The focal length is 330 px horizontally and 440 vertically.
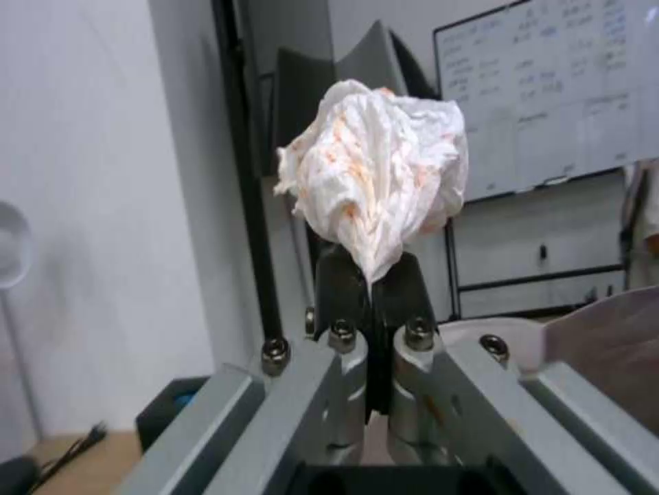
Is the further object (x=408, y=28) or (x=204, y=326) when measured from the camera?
(x=408, y=28)

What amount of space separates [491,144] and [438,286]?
0.93 metres

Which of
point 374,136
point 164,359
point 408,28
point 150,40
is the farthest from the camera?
point 408,28

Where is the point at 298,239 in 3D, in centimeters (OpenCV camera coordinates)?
(-11.6, -2.6, 125.6)

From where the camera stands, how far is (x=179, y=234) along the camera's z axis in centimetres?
72.2

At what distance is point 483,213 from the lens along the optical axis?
2656mm

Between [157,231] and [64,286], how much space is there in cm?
28.9

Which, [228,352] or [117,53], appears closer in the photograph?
[117,53]

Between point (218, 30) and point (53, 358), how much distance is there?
0.74m

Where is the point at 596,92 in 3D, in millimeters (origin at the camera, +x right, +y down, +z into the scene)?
(1825, -803, 2260)

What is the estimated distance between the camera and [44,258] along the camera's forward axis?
2.624ft

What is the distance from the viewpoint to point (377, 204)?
12.6 centimetres

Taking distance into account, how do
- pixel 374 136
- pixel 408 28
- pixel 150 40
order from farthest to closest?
pixel 408 28 > pixel 150 40 > pixel 374 136

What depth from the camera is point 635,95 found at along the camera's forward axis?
222.8 centimetres

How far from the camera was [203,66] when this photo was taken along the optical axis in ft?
2.62

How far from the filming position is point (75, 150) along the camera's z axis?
73.4cm

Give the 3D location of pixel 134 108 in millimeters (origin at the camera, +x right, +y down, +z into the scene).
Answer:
(-405, -218, 691)

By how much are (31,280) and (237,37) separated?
0.67 meters

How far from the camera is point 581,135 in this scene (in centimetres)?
231.5

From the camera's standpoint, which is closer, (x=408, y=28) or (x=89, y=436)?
(x=89, y=436)

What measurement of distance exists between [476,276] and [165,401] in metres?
2.58

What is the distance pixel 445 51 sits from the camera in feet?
7.74

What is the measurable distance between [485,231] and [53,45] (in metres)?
2.71
